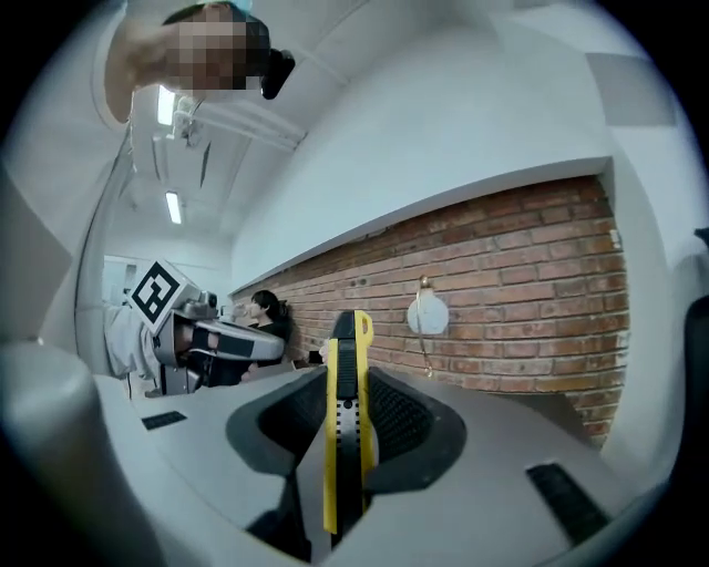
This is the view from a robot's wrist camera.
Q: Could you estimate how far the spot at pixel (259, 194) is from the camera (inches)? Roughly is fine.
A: 89
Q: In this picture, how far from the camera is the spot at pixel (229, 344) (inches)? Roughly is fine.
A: 6
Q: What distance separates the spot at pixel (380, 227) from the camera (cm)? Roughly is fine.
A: 73
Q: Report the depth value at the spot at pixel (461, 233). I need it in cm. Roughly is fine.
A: 54
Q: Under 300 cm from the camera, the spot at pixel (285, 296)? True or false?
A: True.
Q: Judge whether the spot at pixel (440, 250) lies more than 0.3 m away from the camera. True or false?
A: True.
